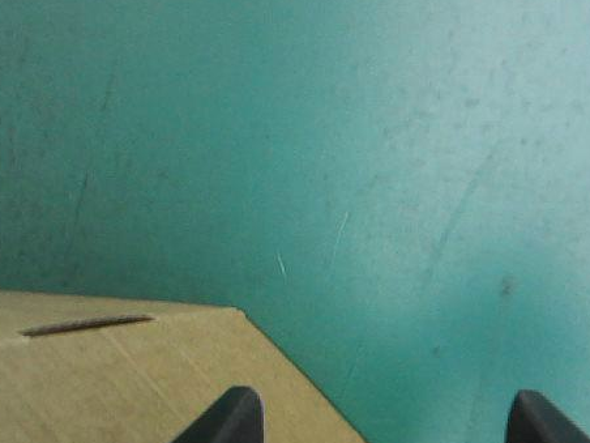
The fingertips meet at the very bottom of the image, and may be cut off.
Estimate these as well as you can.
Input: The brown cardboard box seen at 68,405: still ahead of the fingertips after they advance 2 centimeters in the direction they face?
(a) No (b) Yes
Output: (b)
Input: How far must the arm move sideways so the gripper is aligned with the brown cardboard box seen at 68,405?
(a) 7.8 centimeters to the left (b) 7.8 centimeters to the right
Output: (a)
